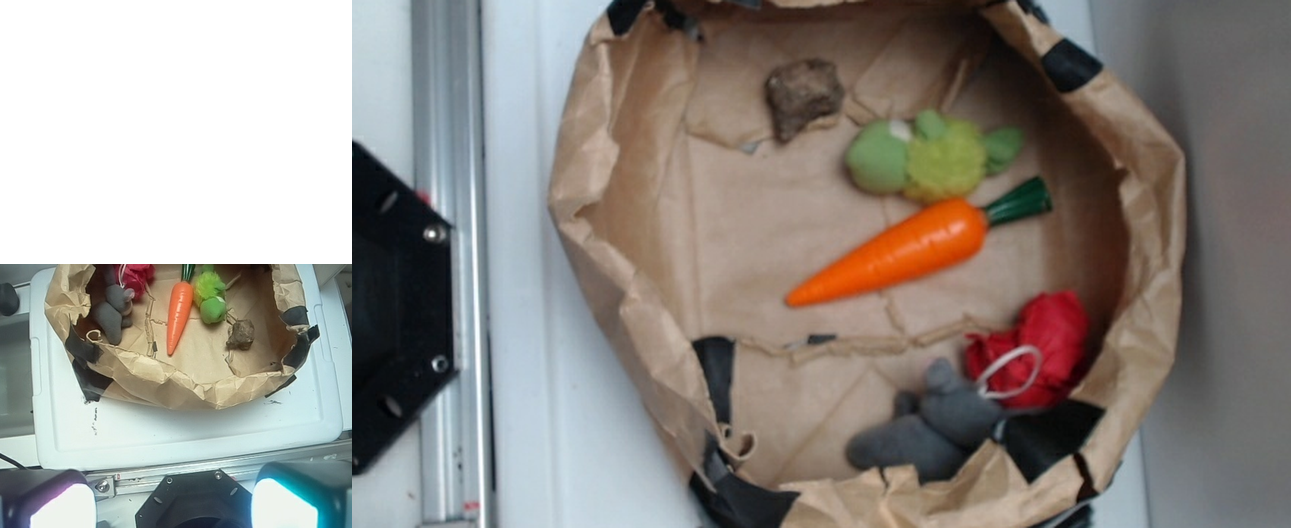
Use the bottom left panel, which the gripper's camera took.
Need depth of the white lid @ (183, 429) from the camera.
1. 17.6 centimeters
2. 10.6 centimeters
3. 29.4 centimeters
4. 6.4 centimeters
3
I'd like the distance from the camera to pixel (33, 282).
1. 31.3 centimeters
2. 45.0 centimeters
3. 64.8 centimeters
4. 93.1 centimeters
1
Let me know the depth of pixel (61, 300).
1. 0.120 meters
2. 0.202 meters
2
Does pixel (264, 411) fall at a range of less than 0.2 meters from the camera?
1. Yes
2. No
2
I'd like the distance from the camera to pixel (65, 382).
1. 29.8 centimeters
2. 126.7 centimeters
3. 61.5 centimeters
1
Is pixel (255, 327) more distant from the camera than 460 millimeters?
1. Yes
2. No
2
